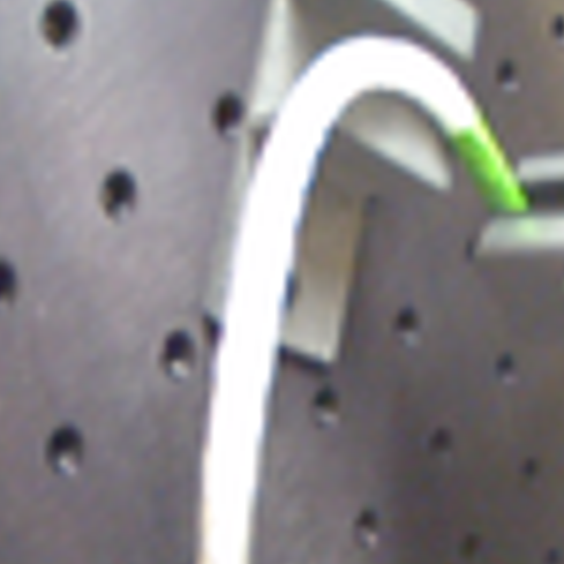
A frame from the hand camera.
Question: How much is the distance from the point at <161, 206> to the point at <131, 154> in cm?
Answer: 0.9 cm

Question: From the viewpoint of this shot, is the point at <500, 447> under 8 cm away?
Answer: no

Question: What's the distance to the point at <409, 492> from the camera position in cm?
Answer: 17.8 cm

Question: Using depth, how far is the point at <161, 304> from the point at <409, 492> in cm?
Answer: 7.0 cm

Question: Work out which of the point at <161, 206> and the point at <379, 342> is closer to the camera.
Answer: the point at <161, 206>

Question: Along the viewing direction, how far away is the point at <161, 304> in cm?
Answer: 14.3 cm

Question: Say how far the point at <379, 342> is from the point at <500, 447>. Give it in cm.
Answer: 4.6 cm

